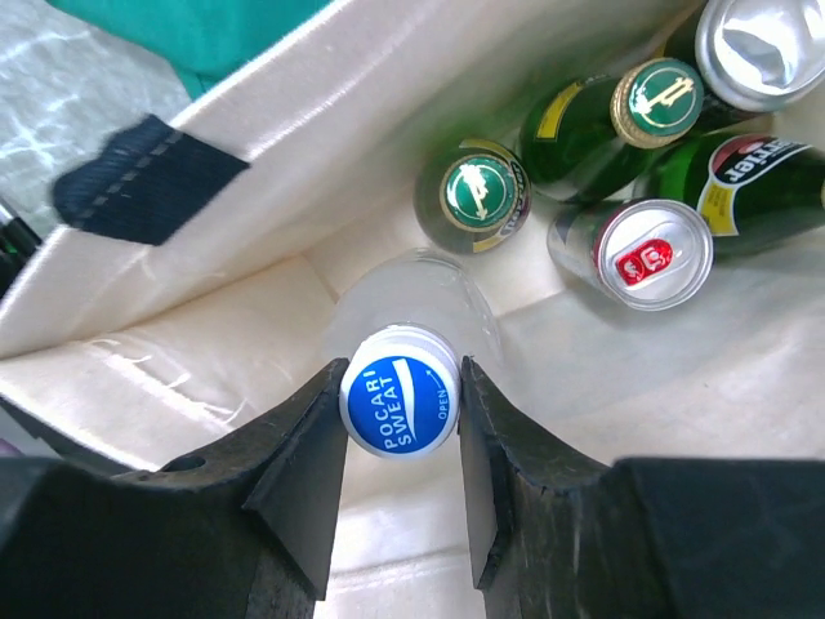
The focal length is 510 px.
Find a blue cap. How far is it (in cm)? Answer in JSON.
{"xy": [400, 386], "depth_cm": 12.2}
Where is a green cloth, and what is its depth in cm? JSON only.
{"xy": [208, 38], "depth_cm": 31.6}
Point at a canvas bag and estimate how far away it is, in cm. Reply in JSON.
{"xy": [142, 348], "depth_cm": 17.0}
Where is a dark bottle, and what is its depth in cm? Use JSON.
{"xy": [591, 136], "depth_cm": 22.1}
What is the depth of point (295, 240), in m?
0.312
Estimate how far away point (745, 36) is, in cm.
19.9
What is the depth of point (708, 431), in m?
0.182
